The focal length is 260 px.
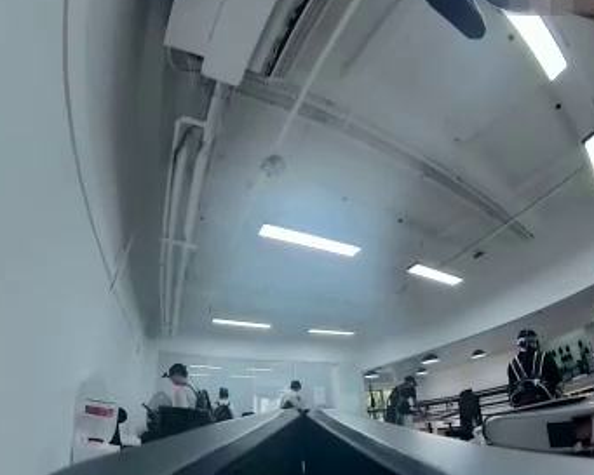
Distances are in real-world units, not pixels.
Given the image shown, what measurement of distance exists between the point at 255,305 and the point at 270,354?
1.165 metres

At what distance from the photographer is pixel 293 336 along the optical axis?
5.749m

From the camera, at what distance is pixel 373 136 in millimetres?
2557

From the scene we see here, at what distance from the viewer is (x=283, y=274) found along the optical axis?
505.0cm

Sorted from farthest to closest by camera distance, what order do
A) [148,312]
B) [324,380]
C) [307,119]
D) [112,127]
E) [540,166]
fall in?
1. [324,380]
2. [148,312]
3. [540,166]
4. [307,119]
5. [112,127]

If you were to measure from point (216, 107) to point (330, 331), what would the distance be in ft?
17.862

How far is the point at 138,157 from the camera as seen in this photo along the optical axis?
226.0 centimetres

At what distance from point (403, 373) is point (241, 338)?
379.0cm

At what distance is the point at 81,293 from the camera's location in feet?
4.499

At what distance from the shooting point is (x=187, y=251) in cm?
273.6

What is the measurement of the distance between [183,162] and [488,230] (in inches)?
179.81

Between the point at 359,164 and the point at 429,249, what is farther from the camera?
the point at 429,249

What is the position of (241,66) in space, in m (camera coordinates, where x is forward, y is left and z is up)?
(1.472, 0.334, 1.036)

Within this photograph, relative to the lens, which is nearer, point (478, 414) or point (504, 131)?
point (504, 131)

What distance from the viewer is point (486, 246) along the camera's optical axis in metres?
4.124

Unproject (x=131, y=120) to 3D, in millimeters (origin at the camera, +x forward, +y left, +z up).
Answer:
(1798, 1252, 926)

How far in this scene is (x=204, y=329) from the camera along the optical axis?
5.228m

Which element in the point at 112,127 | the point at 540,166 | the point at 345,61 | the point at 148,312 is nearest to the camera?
the point at 112,127

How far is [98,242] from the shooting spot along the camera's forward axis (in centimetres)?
159.1

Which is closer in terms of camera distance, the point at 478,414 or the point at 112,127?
the point at 112,127

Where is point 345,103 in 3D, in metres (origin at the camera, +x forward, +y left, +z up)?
(2.280, -0.428, 1.222)

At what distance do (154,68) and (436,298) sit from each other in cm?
583.5

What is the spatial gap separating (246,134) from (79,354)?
241.5 centimetres
